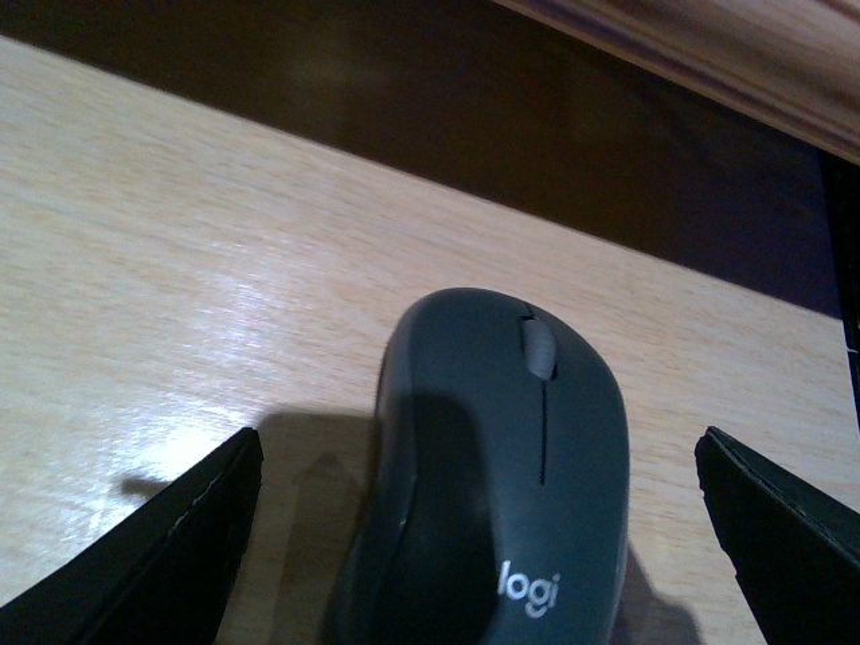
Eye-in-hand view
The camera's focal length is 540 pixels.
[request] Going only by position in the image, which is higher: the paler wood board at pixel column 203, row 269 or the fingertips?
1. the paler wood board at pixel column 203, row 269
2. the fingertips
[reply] 1.
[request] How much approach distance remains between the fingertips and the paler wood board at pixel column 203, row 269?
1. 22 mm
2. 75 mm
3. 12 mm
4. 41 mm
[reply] 4.
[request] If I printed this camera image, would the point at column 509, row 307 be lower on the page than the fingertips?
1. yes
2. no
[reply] 2.
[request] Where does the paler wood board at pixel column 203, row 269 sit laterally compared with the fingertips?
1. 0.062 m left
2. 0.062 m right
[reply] 1.
